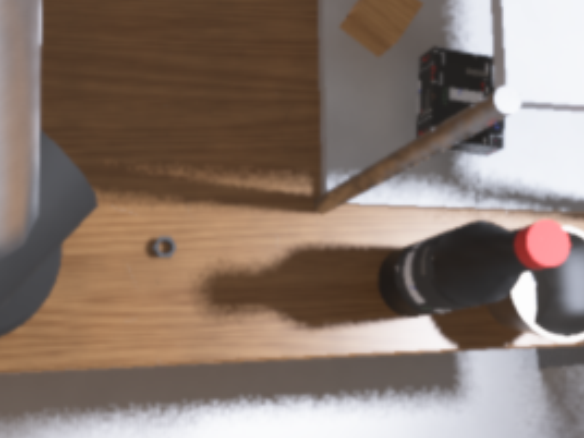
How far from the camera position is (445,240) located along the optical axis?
2.708ft

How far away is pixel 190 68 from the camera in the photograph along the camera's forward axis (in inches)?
36.55

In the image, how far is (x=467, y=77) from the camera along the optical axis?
0.95m

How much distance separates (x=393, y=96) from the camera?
0.96 m

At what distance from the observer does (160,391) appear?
1642 mm

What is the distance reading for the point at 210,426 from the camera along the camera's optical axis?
1654 millimetres

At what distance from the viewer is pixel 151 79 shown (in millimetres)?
917

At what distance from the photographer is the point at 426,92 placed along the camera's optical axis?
94.8cm

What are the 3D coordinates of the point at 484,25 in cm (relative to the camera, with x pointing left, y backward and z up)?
(-16.9, -99.5, 17.0)

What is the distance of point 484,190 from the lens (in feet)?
3.18
